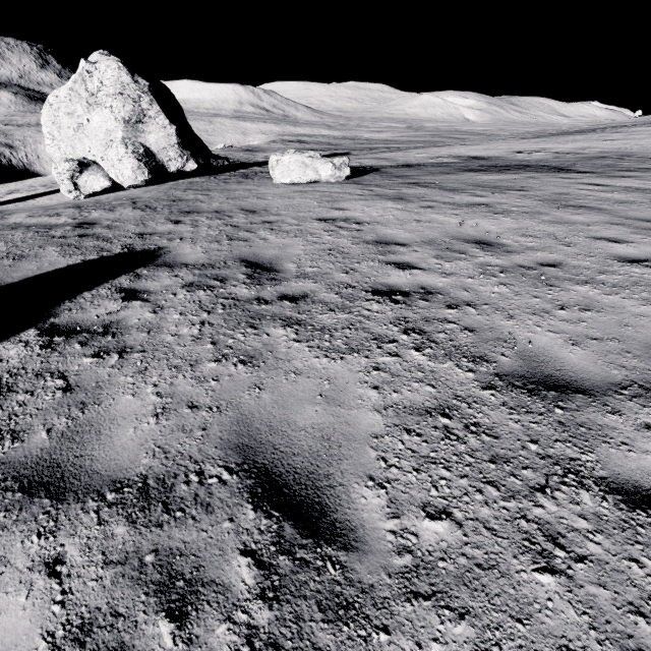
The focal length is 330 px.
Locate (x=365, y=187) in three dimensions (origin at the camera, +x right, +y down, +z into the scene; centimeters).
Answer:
(142, -488, 1152)

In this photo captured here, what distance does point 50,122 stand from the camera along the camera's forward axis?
14523 mm

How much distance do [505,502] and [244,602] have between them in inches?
64.1

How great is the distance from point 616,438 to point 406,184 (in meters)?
11.0

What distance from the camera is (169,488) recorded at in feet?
7.16

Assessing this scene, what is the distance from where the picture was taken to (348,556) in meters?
1.83

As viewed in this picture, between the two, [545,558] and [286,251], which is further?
[286,251]

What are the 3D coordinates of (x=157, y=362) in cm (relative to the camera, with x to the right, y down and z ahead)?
(-172, 38, 333)

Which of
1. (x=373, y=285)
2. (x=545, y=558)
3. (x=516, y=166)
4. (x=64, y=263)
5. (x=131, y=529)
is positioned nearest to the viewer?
(x=545, y=558)

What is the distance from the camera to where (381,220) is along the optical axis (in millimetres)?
7715

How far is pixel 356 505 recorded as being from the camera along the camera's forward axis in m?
2.08

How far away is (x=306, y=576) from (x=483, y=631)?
887 mm

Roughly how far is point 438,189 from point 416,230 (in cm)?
464

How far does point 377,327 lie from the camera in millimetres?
3820

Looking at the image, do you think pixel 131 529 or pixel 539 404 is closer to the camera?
pixel 131 529

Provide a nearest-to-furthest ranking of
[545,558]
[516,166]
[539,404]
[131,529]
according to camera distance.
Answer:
[545,558] < [131,529] < [539,404] < [516,166]

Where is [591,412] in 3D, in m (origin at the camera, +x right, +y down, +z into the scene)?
(2.17, 0.71, 2.66)

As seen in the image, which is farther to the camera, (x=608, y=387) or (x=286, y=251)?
(x=286, y=251)

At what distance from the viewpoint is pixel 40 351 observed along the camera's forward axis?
352 centimetres

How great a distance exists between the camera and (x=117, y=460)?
2373 mm

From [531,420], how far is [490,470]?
663 millimetres

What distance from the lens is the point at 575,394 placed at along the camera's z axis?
2838 mm

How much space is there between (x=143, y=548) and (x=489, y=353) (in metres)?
3.26
